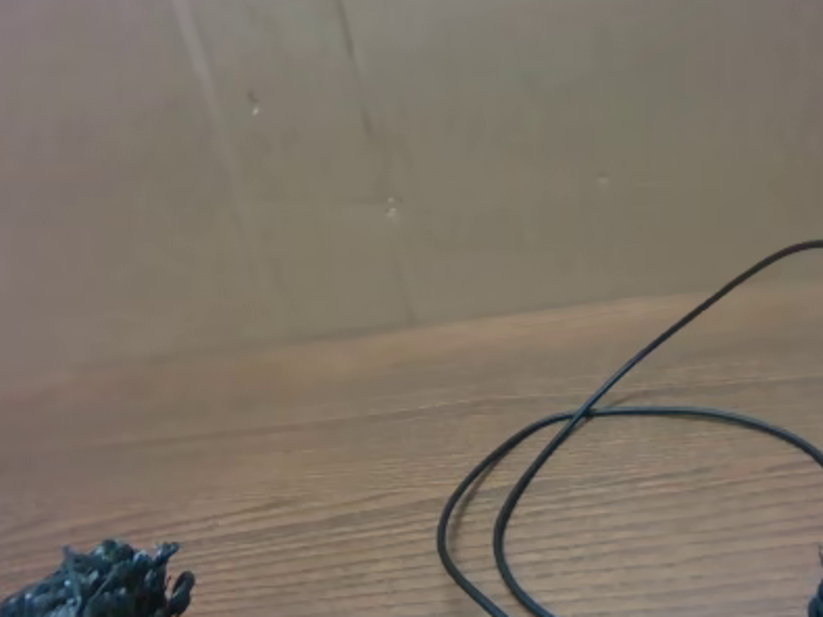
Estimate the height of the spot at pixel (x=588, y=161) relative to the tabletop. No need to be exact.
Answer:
5 inches.
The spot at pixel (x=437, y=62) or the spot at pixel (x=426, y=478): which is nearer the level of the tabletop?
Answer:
The spot at pixel (x=426, y=478).
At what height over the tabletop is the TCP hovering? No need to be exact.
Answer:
7 inches.
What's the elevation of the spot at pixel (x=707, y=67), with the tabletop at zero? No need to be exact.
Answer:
7 inches.
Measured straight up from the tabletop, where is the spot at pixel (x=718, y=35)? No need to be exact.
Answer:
8 inches.
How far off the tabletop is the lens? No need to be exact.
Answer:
10 inches.
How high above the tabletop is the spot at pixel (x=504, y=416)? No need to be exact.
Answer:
0 inches.
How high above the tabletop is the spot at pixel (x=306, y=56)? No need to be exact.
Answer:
10 inches.
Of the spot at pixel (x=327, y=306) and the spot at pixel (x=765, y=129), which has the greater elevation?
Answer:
The spot at pixel (x=765, y=129).
